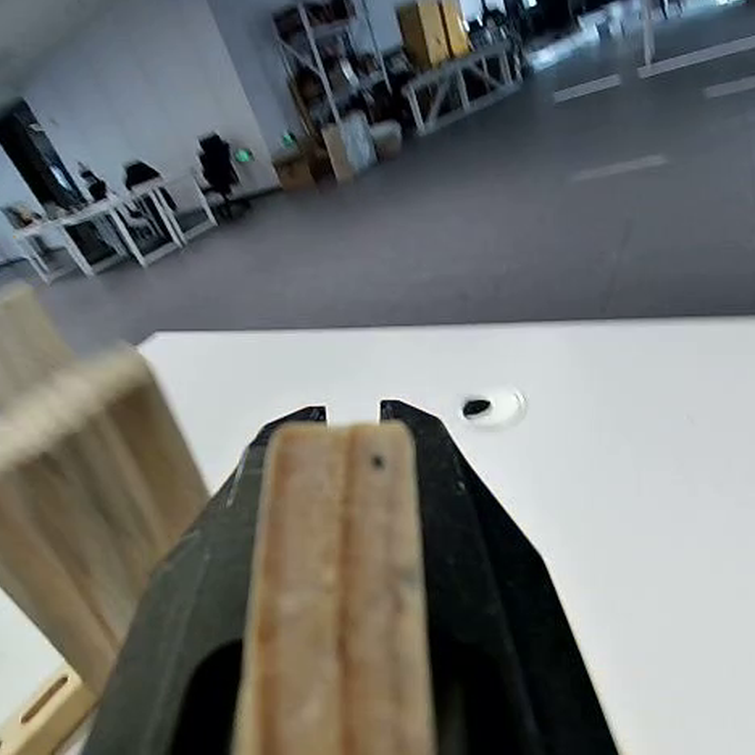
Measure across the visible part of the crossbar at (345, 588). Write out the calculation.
Real size ~ 1.8 cm
Opposite edges: (250, 588), (425, 588)
Size in the image = 425 - 250 = 175 px
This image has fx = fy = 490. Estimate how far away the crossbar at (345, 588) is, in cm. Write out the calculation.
Distance = focal length * real size / size in the image = 490 * 1.8 / 175 = 5.0 cm
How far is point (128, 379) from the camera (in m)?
0.161
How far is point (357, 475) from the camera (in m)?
0.057
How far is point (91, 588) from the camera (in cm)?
17.4
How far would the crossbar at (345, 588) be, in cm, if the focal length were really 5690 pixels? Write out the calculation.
Distance = focal length * real size / size in the image = 5690 * 1.8 / 175 = 58.5 cm
